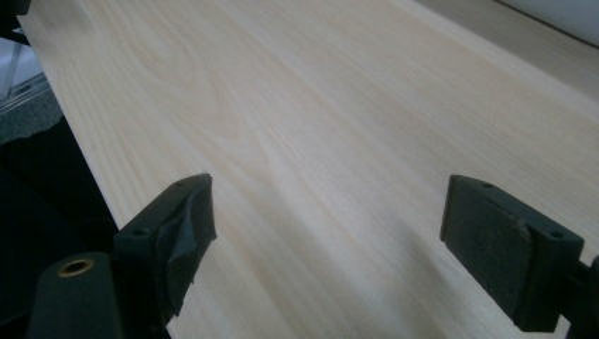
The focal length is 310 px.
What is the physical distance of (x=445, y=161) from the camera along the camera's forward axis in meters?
0.14

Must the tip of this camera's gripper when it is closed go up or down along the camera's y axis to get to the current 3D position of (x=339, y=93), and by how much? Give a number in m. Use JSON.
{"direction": "up", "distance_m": 0.045}

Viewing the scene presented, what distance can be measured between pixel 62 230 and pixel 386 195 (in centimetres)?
23.2

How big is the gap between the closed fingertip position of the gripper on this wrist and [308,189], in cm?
2.2

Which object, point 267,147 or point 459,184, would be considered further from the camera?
point 267,147

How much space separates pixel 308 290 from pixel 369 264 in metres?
0.03

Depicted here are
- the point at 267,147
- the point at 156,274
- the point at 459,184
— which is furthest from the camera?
the point at 267,147

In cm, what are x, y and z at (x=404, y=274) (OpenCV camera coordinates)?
(4.0, 3.9, 11.4)

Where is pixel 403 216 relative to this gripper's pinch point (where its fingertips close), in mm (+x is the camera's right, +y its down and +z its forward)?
(34, 13, 12)

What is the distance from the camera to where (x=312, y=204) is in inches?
5.12

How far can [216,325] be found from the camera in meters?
0.11

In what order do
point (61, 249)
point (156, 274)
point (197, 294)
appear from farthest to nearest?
point (61, 249), point (197, 294), point (156, 274)

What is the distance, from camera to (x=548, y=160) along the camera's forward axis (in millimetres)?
131

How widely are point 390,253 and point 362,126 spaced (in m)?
0.06

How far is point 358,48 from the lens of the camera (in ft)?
0.56

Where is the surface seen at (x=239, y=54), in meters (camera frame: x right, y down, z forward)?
(-0.034, -0.066, 0.177)

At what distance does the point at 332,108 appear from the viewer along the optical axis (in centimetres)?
15.3

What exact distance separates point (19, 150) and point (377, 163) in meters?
0.30

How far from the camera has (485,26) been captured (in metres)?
0.17

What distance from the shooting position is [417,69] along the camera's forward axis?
0.16 metres

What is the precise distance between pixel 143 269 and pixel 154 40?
173 mm

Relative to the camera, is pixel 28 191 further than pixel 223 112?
Yes

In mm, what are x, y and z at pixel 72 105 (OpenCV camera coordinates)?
(-125, -36, 169)

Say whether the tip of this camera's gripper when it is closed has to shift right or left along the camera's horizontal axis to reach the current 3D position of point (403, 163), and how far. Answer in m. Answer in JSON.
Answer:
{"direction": "right", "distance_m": 0.037}

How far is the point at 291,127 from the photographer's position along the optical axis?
0.491ft

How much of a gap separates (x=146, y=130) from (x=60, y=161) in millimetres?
158
